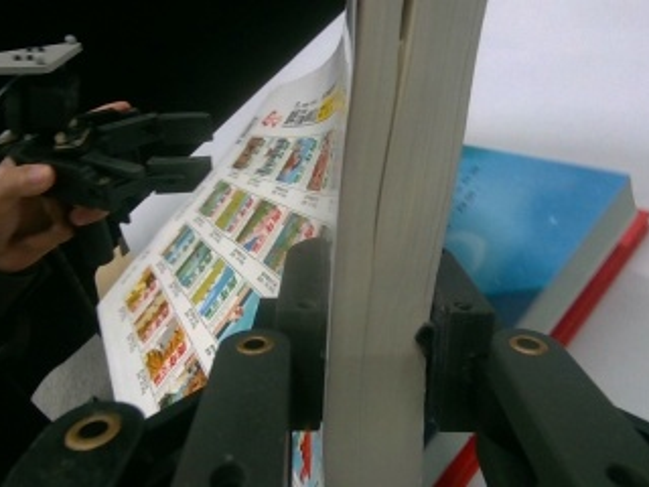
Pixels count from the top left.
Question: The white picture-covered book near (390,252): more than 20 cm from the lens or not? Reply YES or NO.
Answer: NO

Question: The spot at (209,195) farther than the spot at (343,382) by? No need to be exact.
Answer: about 22 cm

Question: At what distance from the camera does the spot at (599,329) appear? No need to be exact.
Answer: about 17 cm

